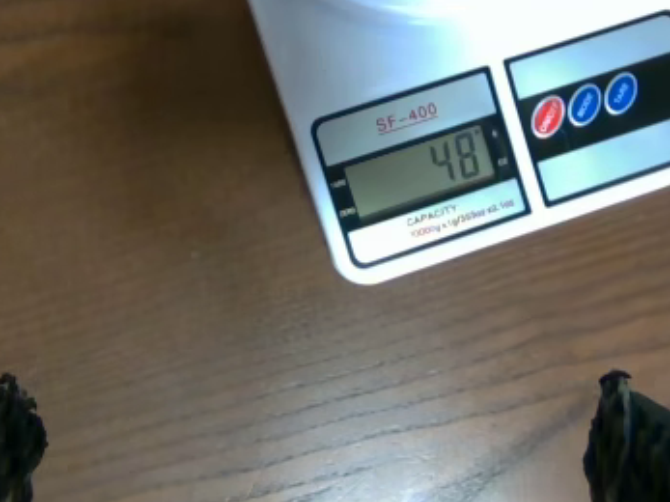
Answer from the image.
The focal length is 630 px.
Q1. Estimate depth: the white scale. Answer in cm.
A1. 22.4 centimeters.

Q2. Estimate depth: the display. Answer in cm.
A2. 22.3 centimeters.

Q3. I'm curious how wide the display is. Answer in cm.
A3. 2.1 centimeters.

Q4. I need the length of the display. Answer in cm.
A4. 5.1 centimeters.

